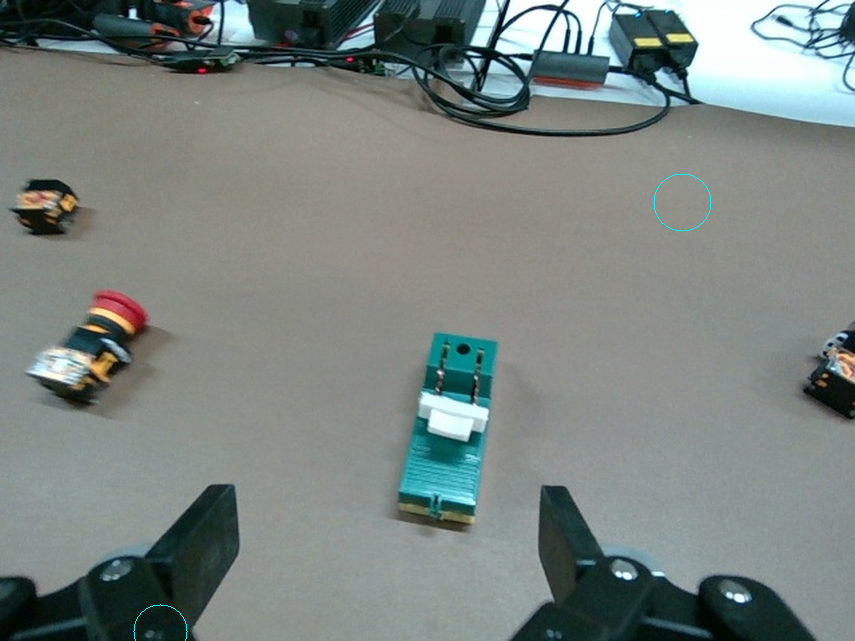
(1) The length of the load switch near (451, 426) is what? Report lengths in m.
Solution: 0.108 metres.
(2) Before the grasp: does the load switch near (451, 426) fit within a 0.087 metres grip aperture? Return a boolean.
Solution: True
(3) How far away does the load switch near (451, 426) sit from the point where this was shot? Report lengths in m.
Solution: 0.282 metres.
